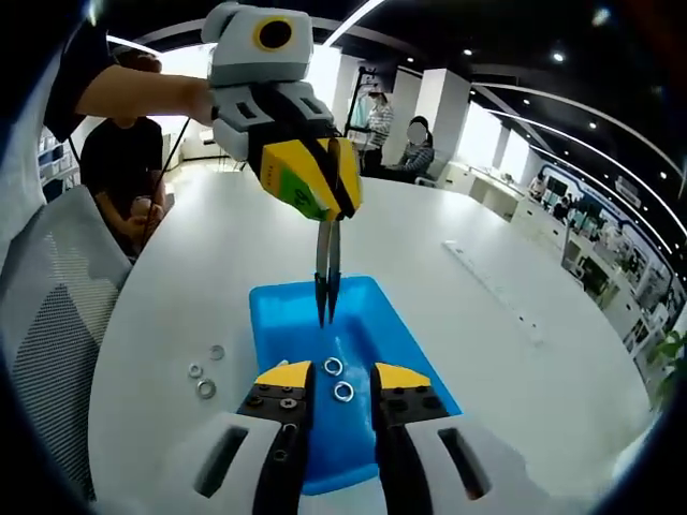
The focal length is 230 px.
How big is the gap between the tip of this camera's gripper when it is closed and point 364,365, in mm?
84

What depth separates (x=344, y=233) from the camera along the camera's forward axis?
0.408 m

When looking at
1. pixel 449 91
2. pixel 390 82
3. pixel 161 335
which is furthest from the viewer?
pixel 449 91

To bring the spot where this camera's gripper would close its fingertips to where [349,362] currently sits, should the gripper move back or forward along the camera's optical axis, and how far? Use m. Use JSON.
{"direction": "forward", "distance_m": 0.074}

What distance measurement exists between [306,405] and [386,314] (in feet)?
0.460

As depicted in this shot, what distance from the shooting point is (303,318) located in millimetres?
220

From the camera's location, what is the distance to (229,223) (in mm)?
363

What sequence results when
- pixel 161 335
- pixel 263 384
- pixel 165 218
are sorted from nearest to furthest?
pixel 263 384
pixel 161 335
pixel 165 218

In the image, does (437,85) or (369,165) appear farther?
(437,85)

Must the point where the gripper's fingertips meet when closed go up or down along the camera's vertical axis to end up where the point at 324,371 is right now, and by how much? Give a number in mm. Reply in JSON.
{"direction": "down", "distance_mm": 36}

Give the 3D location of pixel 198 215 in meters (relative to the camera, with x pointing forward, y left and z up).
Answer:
(0.369, 0.288, 0.093)

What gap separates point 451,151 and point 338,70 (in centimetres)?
264.5

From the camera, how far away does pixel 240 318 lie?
8.52 inches

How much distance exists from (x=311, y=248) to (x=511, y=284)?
40.7 cm

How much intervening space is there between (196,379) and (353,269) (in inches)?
9.61

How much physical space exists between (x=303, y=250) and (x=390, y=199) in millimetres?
392

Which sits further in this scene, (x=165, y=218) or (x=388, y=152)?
(x=388, y=152)

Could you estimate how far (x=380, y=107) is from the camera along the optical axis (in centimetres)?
169.5

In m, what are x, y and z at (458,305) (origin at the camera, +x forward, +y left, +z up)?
(0.300, -0.166, -0.063)

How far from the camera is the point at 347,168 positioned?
11.1cm

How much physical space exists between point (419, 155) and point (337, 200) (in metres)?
2.403

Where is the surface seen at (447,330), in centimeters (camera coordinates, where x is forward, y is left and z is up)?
(25.5, -12.7, -8.6)

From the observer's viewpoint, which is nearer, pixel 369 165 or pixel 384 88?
pixel 384 88

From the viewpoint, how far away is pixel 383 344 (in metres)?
0.203

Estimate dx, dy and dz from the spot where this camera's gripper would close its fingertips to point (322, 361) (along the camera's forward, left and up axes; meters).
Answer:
(0.070, 0.025, -0.030)

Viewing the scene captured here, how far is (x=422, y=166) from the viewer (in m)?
2.099

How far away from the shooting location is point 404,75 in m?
3.198
